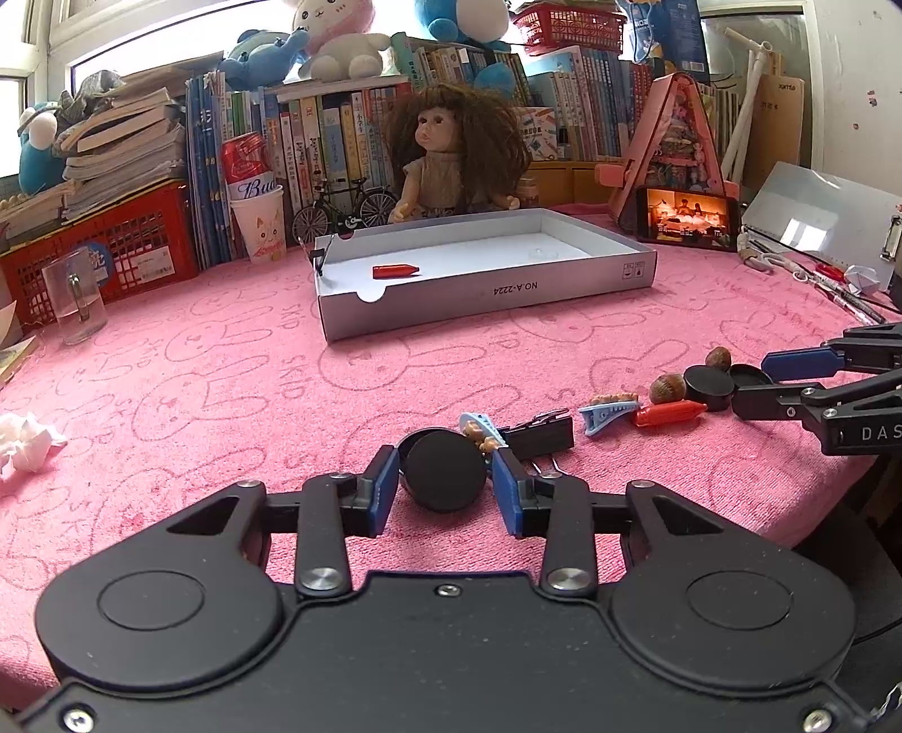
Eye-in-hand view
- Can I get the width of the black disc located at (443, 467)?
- 1.3 inches, roughly.
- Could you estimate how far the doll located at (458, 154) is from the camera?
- That's 21.0 inches.
